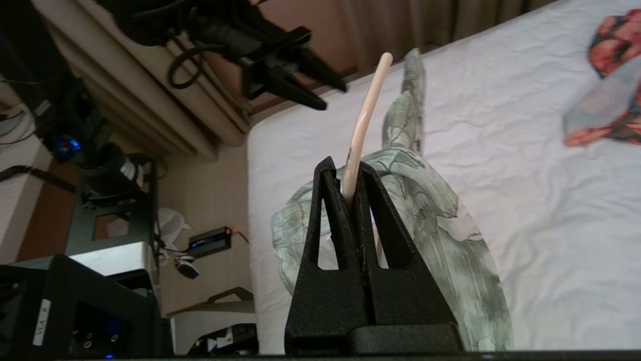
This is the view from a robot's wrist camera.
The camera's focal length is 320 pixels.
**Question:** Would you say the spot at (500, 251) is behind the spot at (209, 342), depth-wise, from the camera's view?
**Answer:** no

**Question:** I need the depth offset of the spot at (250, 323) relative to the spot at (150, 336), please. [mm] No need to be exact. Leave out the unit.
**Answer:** 581

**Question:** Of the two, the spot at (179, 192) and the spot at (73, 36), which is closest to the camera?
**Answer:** spot at (73, 36)

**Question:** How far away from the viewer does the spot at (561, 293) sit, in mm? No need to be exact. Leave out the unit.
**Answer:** 568

